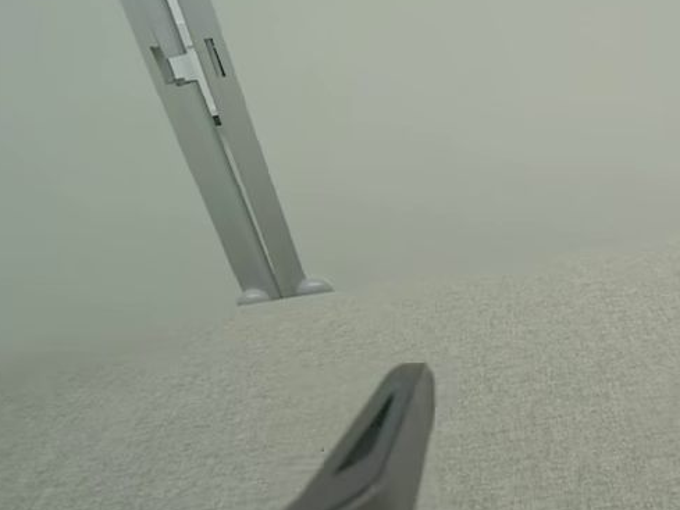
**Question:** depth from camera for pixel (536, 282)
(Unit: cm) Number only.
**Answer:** 41.1

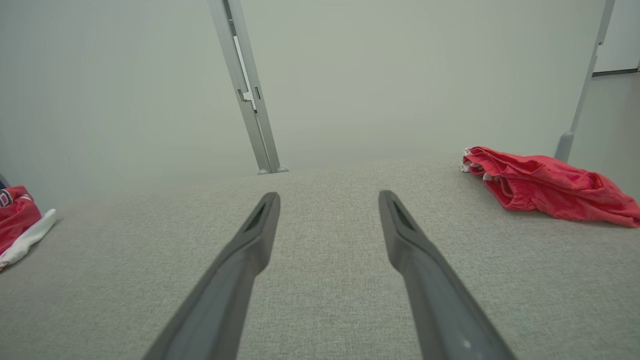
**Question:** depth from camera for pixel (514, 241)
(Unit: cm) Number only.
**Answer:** 25.3

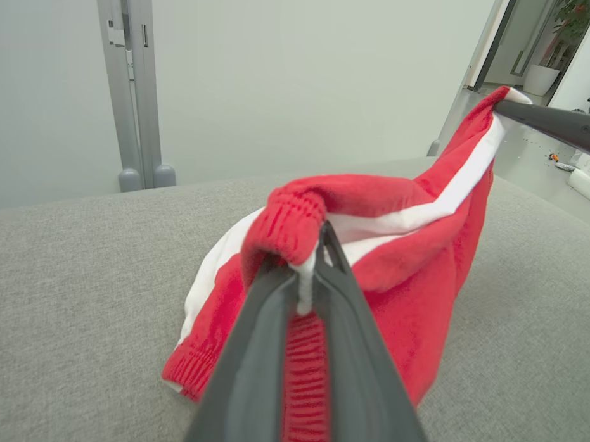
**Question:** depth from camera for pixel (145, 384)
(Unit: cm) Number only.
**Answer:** 17.4

